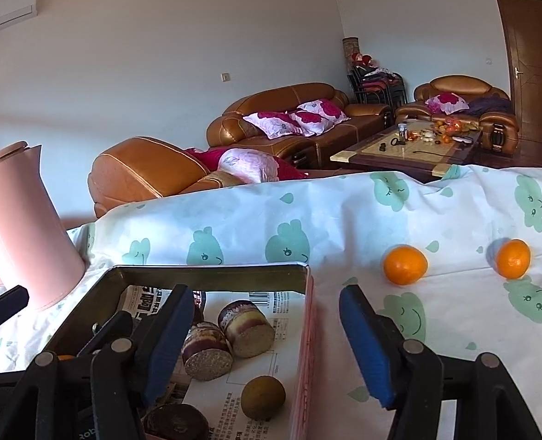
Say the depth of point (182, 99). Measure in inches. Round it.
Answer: Maybe 93 inches.
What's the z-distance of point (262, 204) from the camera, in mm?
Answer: 297 millimetres, roughly.
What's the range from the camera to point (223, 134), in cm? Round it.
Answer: I'd estimate 244 centimetres.
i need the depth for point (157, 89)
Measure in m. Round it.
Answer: 2.16 metres or so.
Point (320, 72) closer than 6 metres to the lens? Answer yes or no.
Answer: Yes.
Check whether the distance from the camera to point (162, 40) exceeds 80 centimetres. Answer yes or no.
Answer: Yes.
